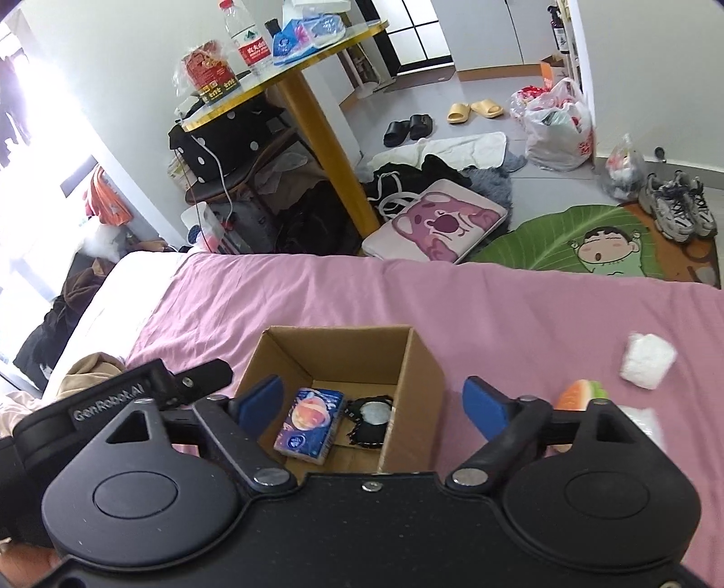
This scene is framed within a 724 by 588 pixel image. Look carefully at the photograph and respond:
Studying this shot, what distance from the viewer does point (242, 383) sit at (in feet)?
0.850

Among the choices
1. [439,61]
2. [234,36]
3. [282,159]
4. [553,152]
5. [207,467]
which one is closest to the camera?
[207,467]

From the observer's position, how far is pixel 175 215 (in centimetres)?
118.1

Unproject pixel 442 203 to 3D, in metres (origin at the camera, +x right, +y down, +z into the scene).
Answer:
(0.206, -0.282, 0.955)

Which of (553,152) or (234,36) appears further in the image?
(553,152)

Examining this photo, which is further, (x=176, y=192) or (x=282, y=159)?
(x=282, y=159)

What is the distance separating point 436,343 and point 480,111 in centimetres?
153.3

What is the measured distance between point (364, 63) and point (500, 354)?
2759 mm

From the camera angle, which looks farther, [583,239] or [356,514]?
[583,239]

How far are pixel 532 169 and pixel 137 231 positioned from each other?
2.087m

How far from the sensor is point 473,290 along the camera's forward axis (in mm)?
323

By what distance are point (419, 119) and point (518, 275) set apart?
4.715 feet

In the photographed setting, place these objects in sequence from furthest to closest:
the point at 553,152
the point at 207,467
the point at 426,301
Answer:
the point at 553,152, the point at 426,301, the point at 207,467

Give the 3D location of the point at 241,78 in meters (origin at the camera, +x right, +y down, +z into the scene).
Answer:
(-0.299, -0.502, 0.602)

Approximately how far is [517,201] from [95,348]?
1.292 meters

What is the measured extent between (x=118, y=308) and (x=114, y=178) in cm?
79.1

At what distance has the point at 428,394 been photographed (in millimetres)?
233

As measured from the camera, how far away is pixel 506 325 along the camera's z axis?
0.287m

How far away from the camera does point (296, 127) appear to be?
114.5cm

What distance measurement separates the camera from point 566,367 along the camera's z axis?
0.241m

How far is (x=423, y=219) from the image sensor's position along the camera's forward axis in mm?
936

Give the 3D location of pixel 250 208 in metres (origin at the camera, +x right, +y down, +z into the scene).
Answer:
(-0.435, -0.322, 1.108)

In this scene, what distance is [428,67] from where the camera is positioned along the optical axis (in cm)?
218.2
